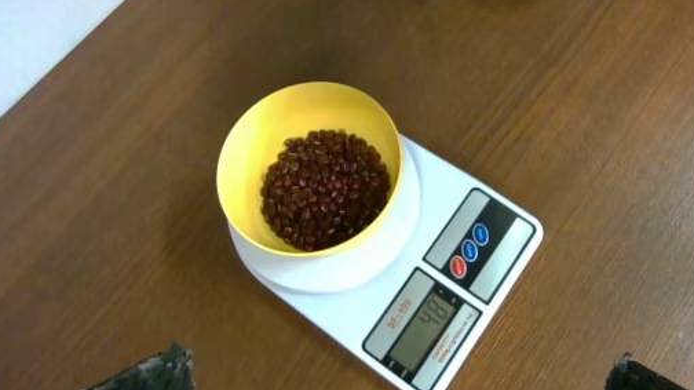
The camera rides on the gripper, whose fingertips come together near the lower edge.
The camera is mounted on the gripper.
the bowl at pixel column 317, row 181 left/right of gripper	Left
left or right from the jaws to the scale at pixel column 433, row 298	Right
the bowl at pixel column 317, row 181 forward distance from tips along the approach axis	9 in
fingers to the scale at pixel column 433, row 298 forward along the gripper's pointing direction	7 in
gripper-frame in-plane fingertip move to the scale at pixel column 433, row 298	Right: 1 in, then down: 4 in
